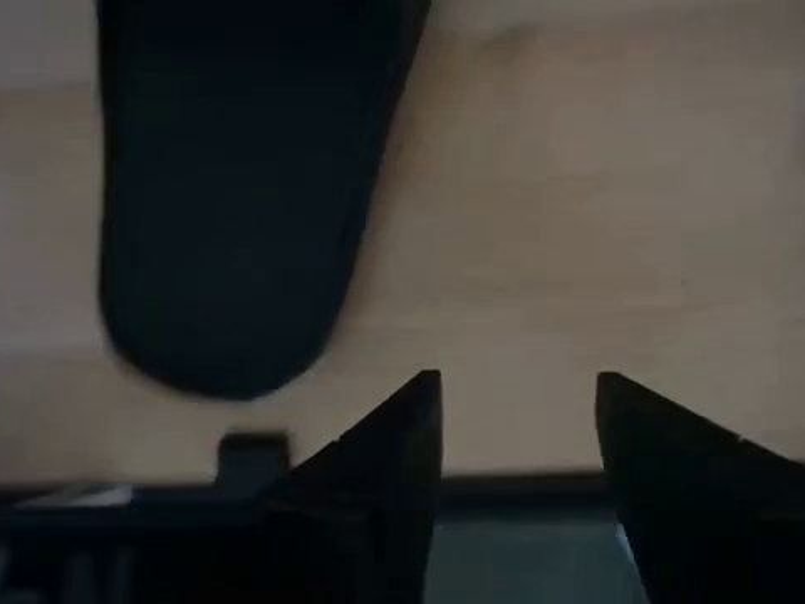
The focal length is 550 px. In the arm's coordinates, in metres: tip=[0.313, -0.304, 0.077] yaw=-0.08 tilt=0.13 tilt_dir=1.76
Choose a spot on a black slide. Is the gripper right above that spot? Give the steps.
Black slide: pixel (252, 84)
Where the gripper would land: (508, 307)
Error right in the picture ≈ -0.086 m
Error up in the picture ≈ 0.076 m
Picture right, in the arm's axes = (cos(yaw), sin(yaw)) = (cos(-0.08), sin(-0.08)) = (0.997, -0.080)
Picture up, in the arm's axes = (-sin(yaw), cos(yaw)) = (0.080, 0.997)
Move = error right × picture right + error up × picture up = -0.086 × (0.997, -0.080) + 0.076 × (0.080, 0.997) = (-0.080, 0.083) m
Goal = tip + move = (0.313, -0.304) + (-0.080, 0.083) = (0.233, -0.221) m
Distance to move = √((-0.080)² + 0.083²) = 0.115 m
Lined up (within 0.02 m)? 0.115 ≥ 0.02, so no
